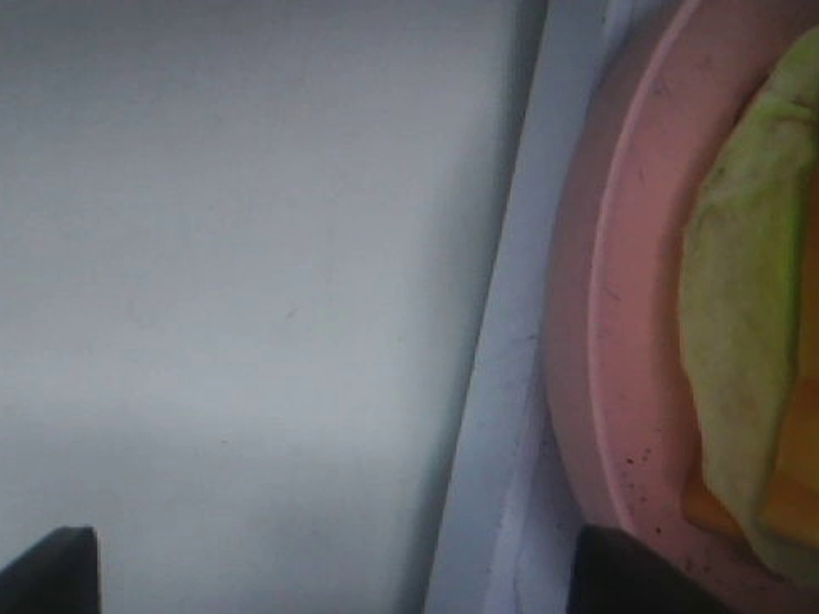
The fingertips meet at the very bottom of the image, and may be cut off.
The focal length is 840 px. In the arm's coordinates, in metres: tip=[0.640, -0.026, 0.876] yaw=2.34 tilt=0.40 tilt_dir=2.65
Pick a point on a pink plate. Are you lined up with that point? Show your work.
Pink plate: pixel (677, 91)
Spot straight below the gripper: (157, 374)
Error right in the picture ~ 0.137 m
Error up in the picture ~ 0.080 m
Picture right, in the arm's axes = (cos(yaw), sin(yaw)) = (cos(2.34), sin(2.34)) = (-0.696, 0.718)
Picture up, in the arm's axes = (-sin(yaw), cos(yaw)) = (-0.718, -0.696)
Move = error right * picture right + error up * picture up = 0.137 * (-0.696, 0.718) + 0.080 * (-0.718, -0.696) = (-0.153, 0.043) m
New position = tip + move = (0.640, -0.026) + (-0.153, 0.043) = (0.487, 0.017) m
Distance to move = sqrt((-0.153)**2 + 0.043**2) = 0.159 m
Lined up (within 0.02 m)? 0.159 >= 0.02, so no
